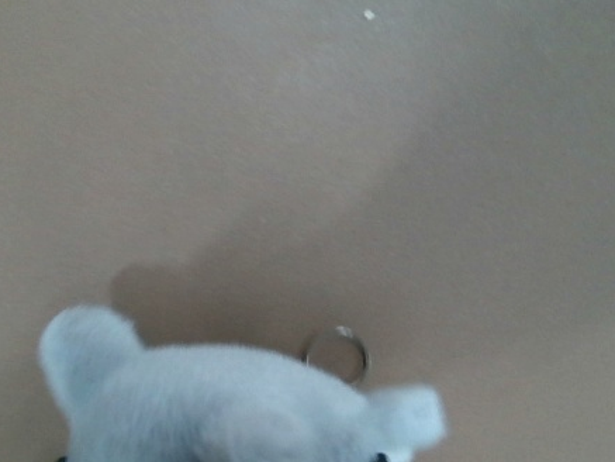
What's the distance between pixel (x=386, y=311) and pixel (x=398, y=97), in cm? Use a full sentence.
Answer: Taking depth into account, pixel (x=386, y=311) and pixel (x=398, y=97) are 7 cm apart.
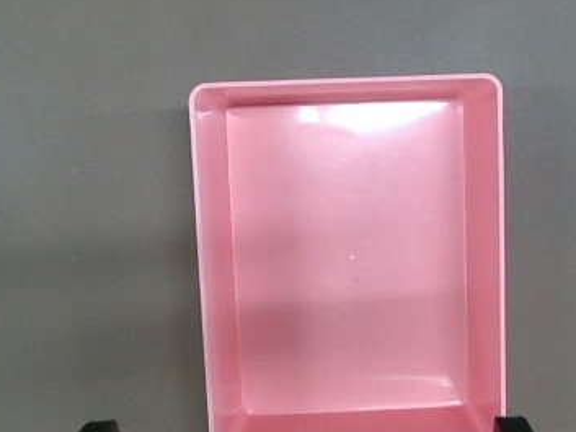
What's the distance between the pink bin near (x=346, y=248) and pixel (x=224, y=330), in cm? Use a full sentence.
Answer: Taking depth into account, the pink bin near (x=346, y=248) and pixel (x=224, y=330) are 13 cm apart.
